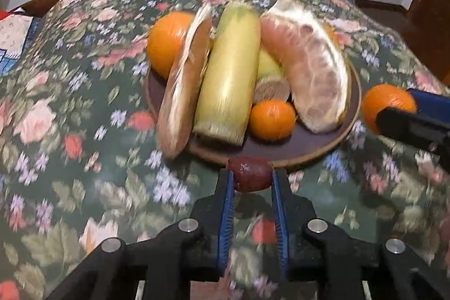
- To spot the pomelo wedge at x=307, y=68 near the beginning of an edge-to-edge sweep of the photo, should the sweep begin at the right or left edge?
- right
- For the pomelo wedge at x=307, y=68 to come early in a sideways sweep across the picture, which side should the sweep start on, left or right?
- right
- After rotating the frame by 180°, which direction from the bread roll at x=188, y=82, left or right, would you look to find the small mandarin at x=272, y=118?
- left
